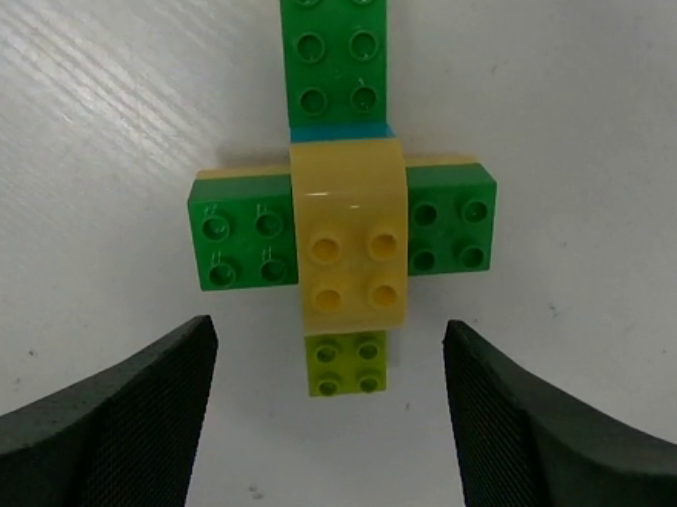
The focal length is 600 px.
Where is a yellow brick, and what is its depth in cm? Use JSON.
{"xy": [350, 246], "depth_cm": 17.5}
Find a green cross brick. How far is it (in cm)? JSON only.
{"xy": [237, 231], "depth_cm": 18.8}
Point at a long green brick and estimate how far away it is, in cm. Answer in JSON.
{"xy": [334, 39], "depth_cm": 18.2}
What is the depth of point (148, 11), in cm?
20.0
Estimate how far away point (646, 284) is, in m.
0.259
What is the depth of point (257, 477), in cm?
28.0
